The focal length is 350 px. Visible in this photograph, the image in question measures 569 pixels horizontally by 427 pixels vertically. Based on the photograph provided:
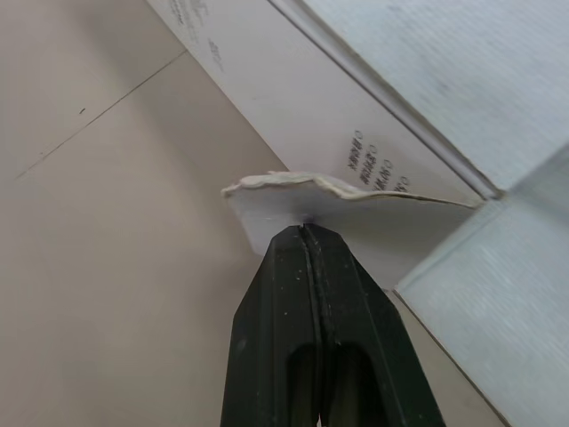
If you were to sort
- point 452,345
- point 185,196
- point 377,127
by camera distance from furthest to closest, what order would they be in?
point 185,196
point 452,345
point 377,127

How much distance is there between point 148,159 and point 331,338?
14.7 centimetres

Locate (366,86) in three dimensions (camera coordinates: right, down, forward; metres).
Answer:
(0.019, -0.029, 0.080)

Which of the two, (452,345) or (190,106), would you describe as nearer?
(452,345)

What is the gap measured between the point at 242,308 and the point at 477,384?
0.107 m

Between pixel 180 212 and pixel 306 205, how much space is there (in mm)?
91

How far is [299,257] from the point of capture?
0.073 meters

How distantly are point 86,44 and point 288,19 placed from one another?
0.591 feet

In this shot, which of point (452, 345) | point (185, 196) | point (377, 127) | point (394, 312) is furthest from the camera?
point (185, 196)

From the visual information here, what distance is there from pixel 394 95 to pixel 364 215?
0.091 feet

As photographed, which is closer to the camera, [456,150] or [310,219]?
[456,150]

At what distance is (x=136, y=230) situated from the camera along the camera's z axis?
15.8cm

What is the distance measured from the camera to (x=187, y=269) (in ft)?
0.488

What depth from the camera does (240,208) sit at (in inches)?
3.82

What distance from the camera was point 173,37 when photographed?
0.692 ft

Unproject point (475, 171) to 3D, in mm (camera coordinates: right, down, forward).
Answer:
(37, -8, 68)

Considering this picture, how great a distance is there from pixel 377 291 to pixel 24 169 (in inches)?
7.46

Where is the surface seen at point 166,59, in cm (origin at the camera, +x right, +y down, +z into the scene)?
(-6.9, -9.0, 20.4)

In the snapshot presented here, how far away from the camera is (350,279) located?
2.68 inches

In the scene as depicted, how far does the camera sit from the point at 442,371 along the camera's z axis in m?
0.126

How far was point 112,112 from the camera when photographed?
0.189m

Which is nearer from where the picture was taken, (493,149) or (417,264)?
(493,149)

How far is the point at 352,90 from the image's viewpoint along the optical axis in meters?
0.085
